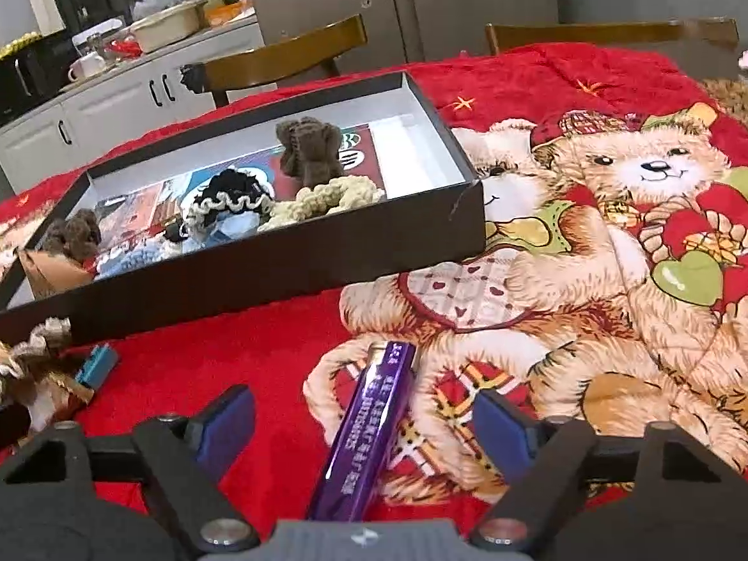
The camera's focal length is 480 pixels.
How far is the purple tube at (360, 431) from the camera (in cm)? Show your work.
True size ≈ 1.9 cm
Opposite edges: (340, 424), (392, 444)
Size in pixels = √((392 - 340)² + (444 - 424)²) = 56 px
Distance = focal length · true size / size in pixels = 480 · 1.9 / 56 = 16.3 cm
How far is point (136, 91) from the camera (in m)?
1.697
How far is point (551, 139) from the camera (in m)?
0.309
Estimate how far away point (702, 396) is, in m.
0.143
